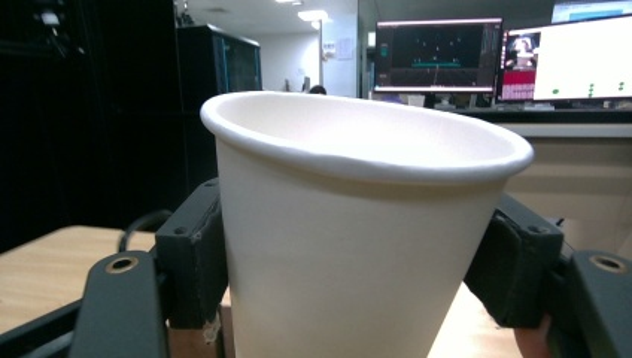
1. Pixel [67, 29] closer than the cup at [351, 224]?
No.
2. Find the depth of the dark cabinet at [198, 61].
1296 mm.
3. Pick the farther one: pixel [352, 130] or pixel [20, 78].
Pixel [20, 78].
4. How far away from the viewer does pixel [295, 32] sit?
4668 mm.
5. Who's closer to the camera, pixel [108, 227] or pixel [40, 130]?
Pixel [40, 130].
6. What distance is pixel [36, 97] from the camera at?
1131 mm.
